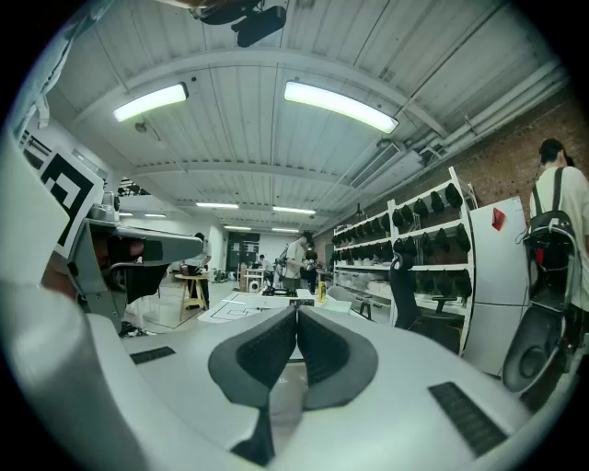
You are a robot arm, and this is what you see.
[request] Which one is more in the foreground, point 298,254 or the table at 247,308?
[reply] table at 247,308
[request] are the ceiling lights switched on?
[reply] yes, they're on
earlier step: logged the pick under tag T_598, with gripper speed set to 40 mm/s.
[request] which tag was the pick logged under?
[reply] tag T_598
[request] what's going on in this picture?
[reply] it's a fisheye view past a gripper's dark fingers into a workshop-like room with people, tables and white shelves full of dark items.
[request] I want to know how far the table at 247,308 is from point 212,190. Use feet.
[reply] 13.5
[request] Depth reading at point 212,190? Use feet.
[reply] 12.0
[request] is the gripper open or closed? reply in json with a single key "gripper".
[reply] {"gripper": "closed"}
